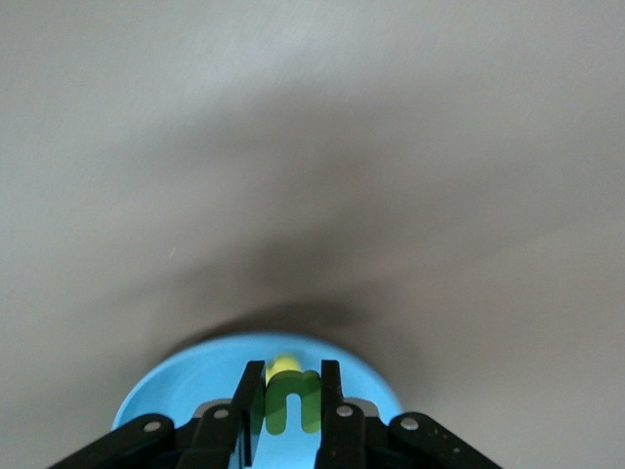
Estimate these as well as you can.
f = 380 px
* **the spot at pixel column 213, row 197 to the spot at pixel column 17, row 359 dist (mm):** 173
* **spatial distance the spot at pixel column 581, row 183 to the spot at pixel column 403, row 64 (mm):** 130
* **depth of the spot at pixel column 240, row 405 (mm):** 124
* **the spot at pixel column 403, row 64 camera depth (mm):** 195
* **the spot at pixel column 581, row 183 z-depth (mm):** 224
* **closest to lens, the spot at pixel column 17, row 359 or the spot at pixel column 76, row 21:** spot at pixel column 76, row 21
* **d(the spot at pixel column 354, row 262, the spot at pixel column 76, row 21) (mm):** 190
